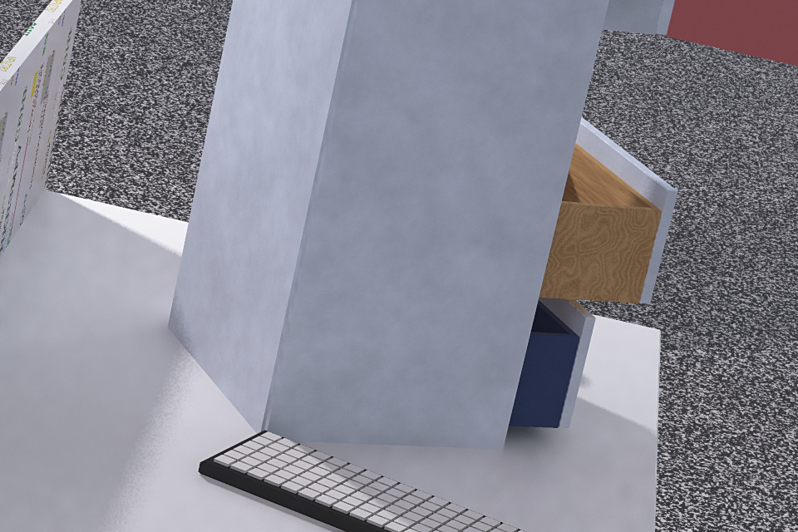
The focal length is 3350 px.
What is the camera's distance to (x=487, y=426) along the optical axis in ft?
11.397

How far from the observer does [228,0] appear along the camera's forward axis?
7667 mm

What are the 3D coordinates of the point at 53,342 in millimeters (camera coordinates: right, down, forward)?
(-362, 80, 3513)

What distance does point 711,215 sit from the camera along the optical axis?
6833 millimetres

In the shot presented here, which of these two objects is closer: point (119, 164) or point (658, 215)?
point (658, 215)

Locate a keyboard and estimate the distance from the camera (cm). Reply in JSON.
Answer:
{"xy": [337, 490], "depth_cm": 324.7}

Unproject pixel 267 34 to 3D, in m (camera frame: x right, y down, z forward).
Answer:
(-0.135, -0.237, 3.424)

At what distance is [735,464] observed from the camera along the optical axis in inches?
216.04

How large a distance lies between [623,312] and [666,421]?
53.0 centimetres

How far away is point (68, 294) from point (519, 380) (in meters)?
0.521

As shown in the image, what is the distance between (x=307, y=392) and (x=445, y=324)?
0.521 ft

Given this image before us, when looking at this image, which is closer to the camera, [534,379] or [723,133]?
[534,379]

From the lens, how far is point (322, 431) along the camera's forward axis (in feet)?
11.151

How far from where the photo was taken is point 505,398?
3470mm

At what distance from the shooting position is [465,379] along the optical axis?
3442mm

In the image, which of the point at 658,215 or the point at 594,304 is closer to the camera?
the point at 658,215

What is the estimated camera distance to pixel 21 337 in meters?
3.507

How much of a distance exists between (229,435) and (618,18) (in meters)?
0.575
